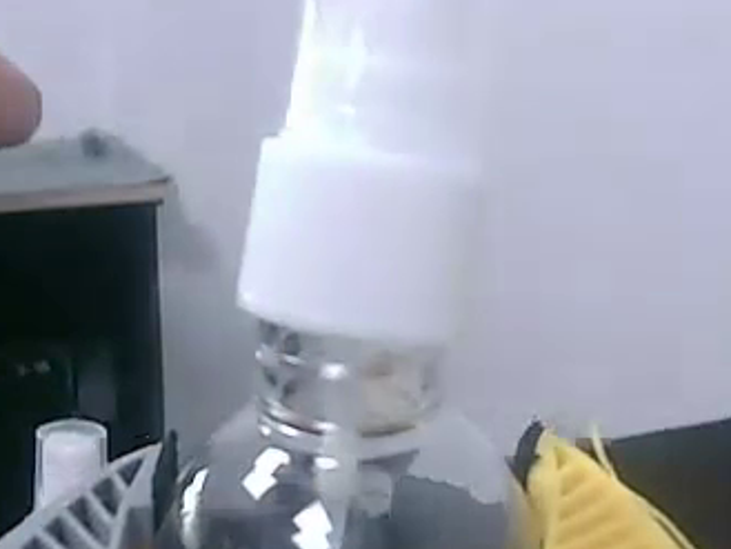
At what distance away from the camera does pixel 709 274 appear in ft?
3.04

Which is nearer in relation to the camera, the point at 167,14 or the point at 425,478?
the point at 425,478

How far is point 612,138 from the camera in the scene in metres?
1.02

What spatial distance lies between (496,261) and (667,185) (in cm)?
30.2

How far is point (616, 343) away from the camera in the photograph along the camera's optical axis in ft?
3.45

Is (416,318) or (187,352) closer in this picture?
(416,318)

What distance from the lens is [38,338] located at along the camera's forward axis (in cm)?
172.4

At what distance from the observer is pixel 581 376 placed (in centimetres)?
111.2

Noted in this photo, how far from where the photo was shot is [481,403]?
130.3cm

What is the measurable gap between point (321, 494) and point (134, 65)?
178.6cm

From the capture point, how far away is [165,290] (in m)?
1.81

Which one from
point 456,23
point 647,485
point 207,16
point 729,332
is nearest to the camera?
point 456,23

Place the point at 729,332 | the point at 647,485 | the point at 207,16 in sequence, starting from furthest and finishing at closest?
the point at 207,16 → the point at 729,332 → the point at 647,485

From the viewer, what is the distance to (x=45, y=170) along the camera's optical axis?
174.6 centimetres

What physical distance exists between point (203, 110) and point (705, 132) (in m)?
1.00

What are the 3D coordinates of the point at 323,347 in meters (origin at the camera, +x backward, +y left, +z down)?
(-0.106, 0.004, 0.008)

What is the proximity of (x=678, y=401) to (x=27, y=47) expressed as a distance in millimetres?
1270

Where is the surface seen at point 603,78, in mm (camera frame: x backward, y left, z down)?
(-1021, -234, -193)

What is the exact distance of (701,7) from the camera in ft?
2.95

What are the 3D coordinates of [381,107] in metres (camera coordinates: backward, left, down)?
(-0.103, -0.002, -0.017)

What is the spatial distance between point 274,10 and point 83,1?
39.0cm

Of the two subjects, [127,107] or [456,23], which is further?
[127,107]

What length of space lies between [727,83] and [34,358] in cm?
124.8
